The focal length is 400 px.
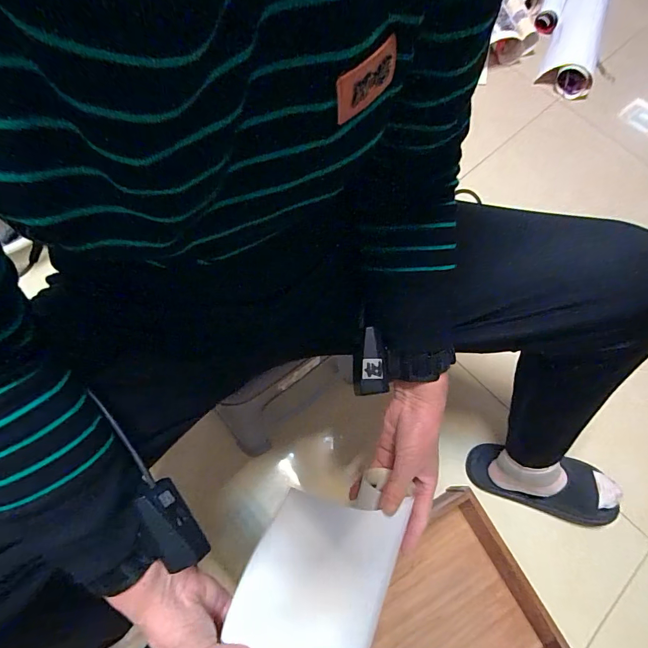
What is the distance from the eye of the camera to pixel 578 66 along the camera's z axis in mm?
1134

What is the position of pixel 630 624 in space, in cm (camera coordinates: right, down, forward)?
(59.5, 58.2, 69.1)

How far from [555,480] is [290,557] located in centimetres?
52.7

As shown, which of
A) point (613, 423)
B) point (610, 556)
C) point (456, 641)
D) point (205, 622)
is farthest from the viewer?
point (613, 423)

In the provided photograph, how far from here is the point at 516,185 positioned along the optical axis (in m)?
1.299

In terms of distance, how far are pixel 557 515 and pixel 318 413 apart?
47.8 cm

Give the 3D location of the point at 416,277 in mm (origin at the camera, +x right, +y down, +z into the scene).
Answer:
(94, -45, 403)

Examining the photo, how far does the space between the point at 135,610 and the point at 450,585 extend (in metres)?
0.548

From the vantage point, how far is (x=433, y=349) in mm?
399

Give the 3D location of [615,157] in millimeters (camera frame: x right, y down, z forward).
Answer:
(837, -469, 1142)

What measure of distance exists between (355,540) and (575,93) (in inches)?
53.13

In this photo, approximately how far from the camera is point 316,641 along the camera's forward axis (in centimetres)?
36.0

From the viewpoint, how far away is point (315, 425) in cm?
79.5

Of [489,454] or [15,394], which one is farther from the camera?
[489,454]

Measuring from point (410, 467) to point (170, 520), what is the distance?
0.218 m

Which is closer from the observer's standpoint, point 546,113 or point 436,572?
point 436,572

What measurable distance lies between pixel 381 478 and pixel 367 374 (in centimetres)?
13.0

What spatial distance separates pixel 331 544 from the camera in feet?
1.158

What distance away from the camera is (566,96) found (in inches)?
46.36

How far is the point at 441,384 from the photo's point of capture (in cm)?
39.6

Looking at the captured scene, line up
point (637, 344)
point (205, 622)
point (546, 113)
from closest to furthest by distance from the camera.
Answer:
point (205, 622) < point (637, 344) < point (546, 113)

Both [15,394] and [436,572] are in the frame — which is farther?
[436,572]

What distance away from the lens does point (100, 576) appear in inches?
11.85
